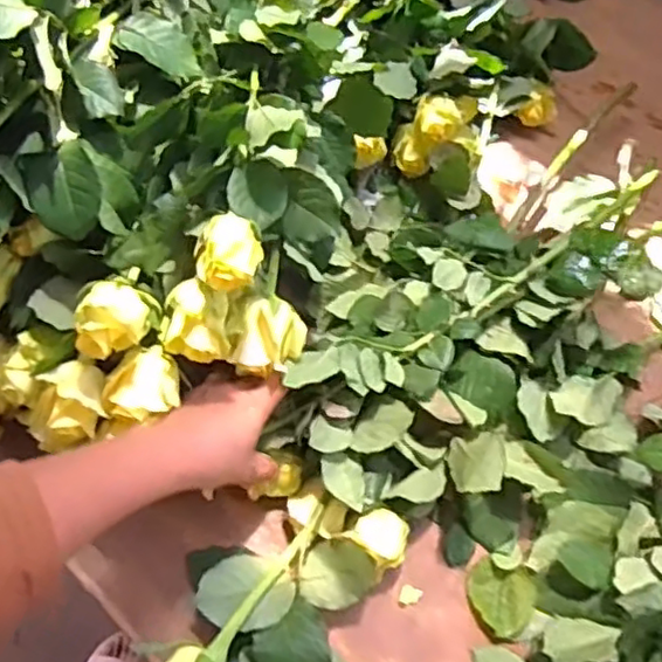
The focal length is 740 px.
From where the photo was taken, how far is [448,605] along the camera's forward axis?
55.6 cm

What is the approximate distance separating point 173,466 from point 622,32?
74.7 centimetres

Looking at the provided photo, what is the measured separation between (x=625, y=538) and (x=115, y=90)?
0.478 meters

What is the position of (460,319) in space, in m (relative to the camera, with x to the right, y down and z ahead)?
(0.093, -0.011, 0.574)

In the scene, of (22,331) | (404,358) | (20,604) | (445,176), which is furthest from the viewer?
(445,176)

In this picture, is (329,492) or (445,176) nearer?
(329,492)

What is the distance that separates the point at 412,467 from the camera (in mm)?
565

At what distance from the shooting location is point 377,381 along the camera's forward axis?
1.762 feet

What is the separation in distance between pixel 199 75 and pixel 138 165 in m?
0.092

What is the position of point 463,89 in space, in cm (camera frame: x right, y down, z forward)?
(11.8, -22.0, 67.6)

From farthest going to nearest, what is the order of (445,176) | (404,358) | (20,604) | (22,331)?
(445,176), (404,358), (22,331), (20,604)

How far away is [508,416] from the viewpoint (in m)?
0.584

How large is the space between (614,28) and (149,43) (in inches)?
23.57

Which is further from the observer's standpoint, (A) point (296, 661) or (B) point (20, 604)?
(A) point (296, 661)

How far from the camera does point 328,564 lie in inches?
20.92

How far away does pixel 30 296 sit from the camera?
0.486m

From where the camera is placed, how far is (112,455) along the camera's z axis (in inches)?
16.48

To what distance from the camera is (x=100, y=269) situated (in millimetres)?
499

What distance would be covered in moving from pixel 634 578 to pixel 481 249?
0.821 ft

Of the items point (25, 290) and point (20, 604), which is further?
point (25, 290)

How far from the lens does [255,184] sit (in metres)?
0.479

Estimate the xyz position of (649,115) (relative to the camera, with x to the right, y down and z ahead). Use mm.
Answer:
(331, -231, 816)
